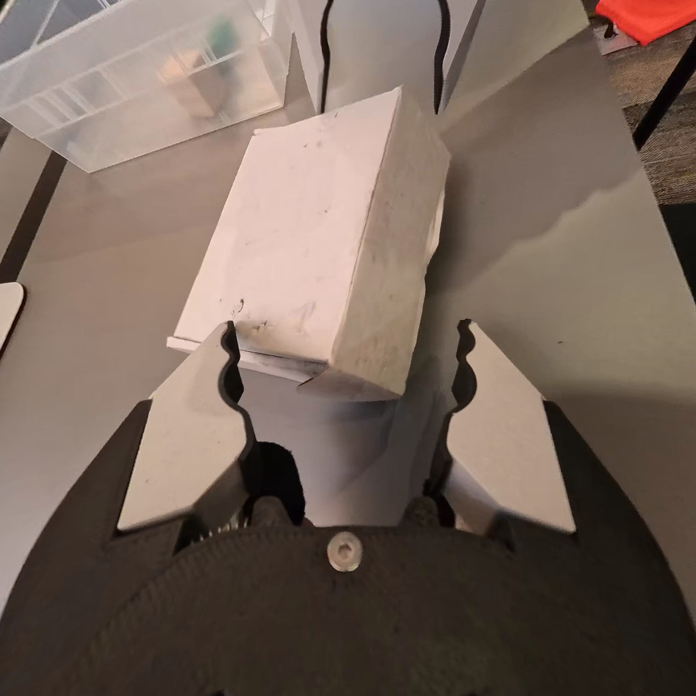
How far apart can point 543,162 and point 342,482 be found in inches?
9.35

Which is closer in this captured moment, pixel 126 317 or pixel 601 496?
pixel 601 496

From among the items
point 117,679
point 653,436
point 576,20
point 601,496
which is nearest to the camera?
point 117,679

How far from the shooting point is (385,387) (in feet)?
0.461

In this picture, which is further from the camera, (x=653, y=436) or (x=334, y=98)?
(x=334, y=98)

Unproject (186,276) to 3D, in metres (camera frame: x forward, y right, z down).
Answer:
(0.254, -0.140, -0.062)

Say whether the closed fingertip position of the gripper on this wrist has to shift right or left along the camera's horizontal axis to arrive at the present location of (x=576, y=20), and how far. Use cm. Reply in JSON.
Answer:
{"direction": "right", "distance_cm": 16.9}

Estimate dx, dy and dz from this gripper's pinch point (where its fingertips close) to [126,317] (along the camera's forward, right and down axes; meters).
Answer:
(0.108, -0.197, -0.012)

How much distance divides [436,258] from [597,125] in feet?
0.431

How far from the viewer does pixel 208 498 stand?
0.061 meters

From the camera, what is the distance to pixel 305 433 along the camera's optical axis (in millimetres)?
182

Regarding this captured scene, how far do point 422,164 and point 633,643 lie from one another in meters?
0.185

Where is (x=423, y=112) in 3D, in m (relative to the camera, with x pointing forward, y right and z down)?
(0.233, 0.061, -0.187)

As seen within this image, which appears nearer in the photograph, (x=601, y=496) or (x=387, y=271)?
(x=601, y=496)

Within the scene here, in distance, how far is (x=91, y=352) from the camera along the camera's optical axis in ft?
0.849

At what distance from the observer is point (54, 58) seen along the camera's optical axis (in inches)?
9.43

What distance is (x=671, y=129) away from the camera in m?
0.934

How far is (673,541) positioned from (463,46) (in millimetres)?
245

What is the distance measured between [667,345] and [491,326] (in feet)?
0.256

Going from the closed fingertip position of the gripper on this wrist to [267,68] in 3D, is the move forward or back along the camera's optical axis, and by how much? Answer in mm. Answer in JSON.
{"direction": "forward", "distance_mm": 102}

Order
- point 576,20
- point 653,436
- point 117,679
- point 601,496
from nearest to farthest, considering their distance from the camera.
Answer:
point 117,679 → point 601,496 → point 653,436 → point 576,20

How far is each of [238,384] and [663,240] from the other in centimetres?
22.6

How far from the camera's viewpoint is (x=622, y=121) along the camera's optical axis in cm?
18.3

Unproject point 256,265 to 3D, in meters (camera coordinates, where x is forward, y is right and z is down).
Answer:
(0.157, -0.049, -0.044)

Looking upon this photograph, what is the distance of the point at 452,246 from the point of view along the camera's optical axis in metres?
0.191

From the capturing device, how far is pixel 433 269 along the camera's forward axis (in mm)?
190

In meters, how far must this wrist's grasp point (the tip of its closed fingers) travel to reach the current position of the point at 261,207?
0.085
